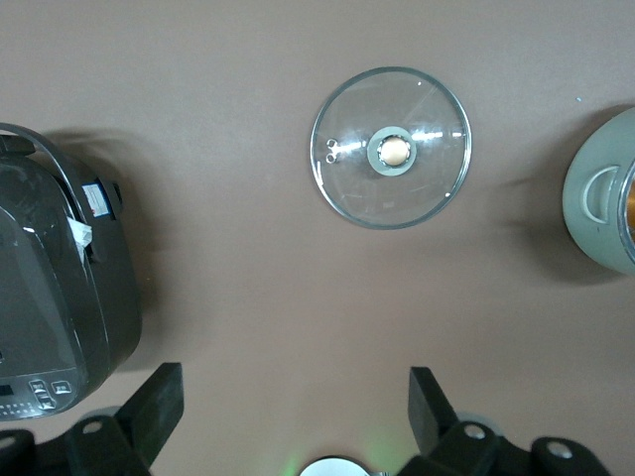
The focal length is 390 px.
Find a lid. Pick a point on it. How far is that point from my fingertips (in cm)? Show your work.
Where the fingertips would meet: pixel (296, 387), depth ≈ 16.4 cm
Lid: pixel (391, 139), depth ≈ 56.8 cm
Ahead = object depth − fingertip depth = 56.8 − 16.4 = 40.4 cm
Right of the fingertips ≈ 11.5 cm
Down from the fingertips ≈ -21.4 cm
Straight-line distance = √(ahead² + right² + down²) = √(40.4² + 11.5² + (-21.4)²) = 47.1 cm
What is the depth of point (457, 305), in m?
0.64
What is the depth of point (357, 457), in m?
0.70
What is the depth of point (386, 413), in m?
0.68
